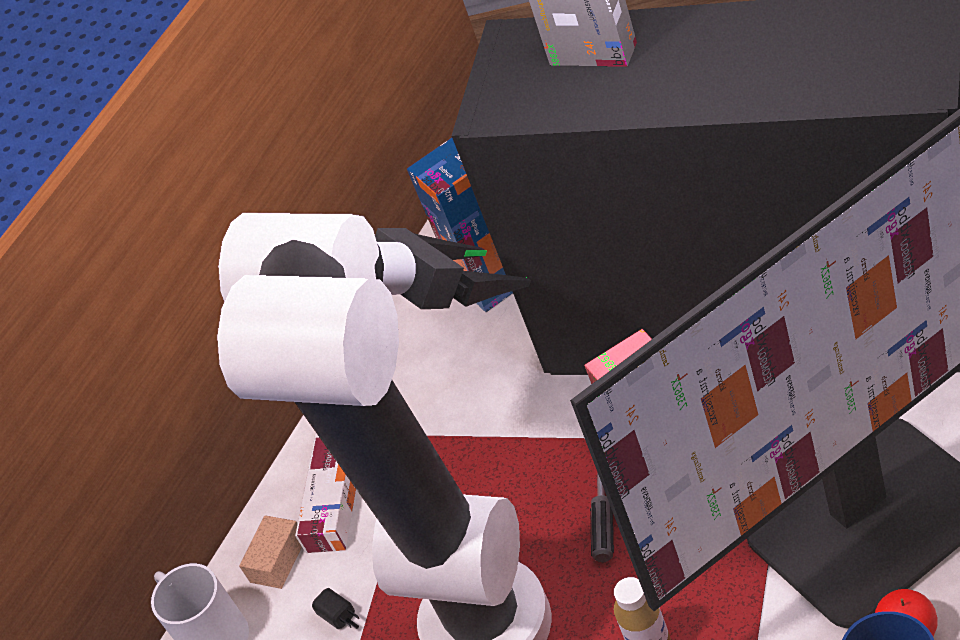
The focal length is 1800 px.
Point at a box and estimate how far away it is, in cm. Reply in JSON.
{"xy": [271, 552], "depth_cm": 199.5}
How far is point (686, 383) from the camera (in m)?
1.536
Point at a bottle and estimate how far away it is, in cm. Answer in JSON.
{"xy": [637, 613], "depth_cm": 175.8}
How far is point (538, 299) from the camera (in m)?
1.997
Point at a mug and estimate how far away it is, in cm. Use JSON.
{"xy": [190, 599], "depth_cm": 197.9}
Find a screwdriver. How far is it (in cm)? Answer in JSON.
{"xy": [601, 526], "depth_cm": 190.9}
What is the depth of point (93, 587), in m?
2.048
